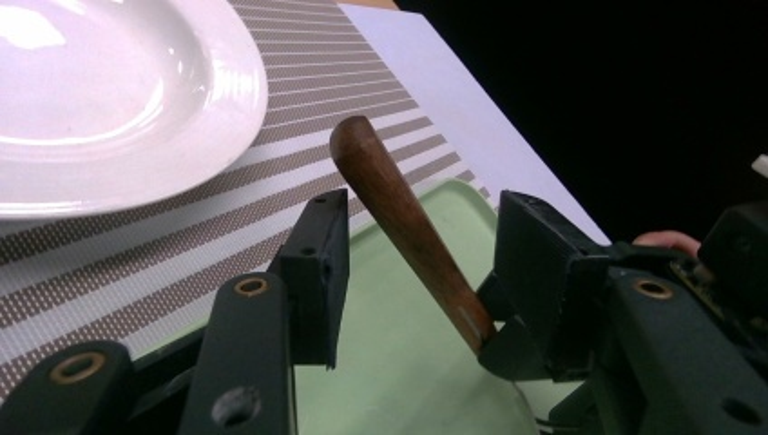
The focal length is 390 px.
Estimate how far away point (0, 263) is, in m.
0.14
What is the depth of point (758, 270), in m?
0.15
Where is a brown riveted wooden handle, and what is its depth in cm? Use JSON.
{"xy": [399, 218], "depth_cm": 10.3}
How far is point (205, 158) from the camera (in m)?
0.18
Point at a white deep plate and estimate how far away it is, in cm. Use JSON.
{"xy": [111, 100], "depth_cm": 19.6}
